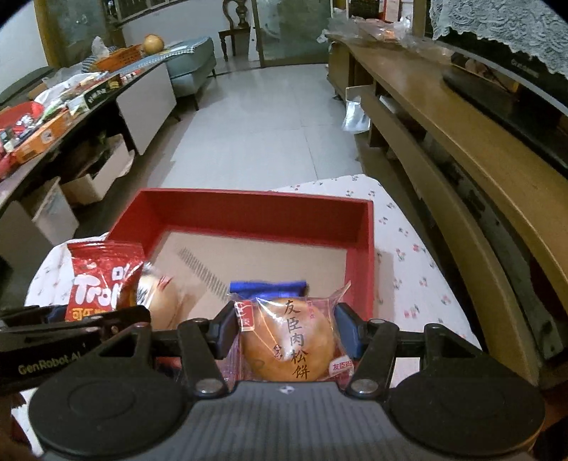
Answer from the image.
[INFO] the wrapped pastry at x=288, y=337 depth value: 12.0 centimetres
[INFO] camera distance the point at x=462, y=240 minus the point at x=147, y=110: -64.7 centimetres
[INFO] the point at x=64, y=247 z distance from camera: 32.9 centimetres
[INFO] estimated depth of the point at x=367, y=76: 85.9 centimetres
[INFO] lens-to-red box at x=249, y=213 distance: 29.8 centimetres
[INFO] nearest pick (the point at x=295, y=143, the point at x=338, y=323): the point at x=338, y=323
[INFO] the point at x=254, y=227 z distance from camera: 31.6 centimetres
